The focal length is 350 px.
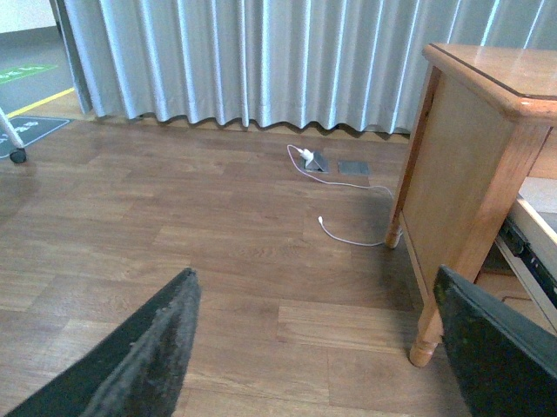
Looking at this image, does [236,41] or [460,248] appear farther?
[236,41]

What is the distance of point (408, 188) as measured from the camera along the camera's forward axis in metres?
0.863

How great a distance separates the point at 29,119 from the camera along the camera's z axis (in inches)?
67.84

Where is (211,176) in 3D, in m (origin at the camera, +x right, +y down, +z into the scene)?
(-0.250, -0.138, 1.310)

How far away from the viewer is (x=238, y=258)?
0.937 meters

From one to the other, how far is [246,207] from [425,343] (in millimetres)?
685

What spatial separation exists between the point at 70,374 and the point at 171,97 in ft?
5.831

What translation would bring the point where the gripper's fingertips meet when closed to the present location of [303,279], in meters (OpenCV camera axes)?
(0.053, 0.148, 0.777)

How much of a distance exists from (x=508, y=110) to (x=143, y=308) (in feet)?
1.409

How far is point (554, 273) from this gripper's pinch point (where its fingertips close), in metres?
0.389

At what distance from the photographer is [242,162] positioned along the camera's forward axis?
1429 millimetres

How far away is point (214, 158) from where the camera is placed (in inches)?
56.74

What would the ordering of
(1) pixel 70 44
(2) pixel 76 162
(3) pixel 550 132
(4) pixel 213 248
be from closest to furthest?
1. (3) pixel 550 132
2. (4) pixel 213 248
3. (2) pixel 76 162
4. (1) pixel 70 44

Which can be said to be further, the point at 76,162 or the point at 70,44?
the point at 70,44

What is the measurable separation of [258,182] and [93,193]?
56.9 centimetres

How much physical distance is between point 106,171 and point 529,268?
1333mm

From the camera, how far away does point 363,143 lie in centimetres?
165.3

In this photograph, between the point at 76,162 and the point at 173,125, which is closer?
the point at 76,162

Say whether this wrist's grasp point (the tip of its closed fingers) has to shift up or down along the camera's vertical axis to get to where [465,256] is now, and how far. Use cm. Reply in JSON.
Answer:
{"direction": "down", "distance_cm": 4.4}

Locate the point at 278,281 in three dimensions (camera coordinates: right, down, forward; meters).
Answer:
(0.001, 0.171, 0.867)

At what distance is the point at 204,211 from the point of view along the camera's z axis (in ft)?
3.644

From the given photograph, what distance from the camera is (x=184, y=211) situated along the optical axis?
1.106 metres

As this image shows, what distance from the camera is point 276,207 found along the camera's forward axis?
45.41 inches

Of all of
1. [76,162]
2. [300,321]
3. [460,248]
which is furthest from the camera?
[76,162]

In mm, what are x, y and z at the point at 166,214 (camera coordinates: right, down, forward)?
(-352, 2, 1093)

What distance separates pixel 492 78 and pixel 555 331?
0.992 feet

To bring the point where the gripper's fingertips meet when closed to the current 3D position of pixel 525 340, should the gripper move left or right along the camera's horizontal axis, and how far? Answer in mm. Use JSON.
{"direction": "right", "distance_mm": 39}
